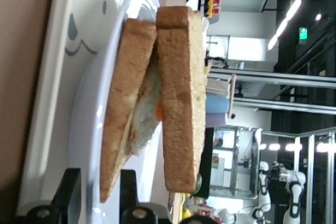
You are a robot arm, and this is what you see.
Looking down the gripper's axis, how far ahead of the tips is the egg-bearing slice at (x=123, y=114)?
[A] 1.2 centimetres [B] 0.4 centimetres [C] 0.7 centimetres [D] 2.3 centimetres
[D] 2.3 centimetres
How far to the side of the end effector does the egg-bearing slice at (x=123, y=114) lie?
1.1 centimetres right.
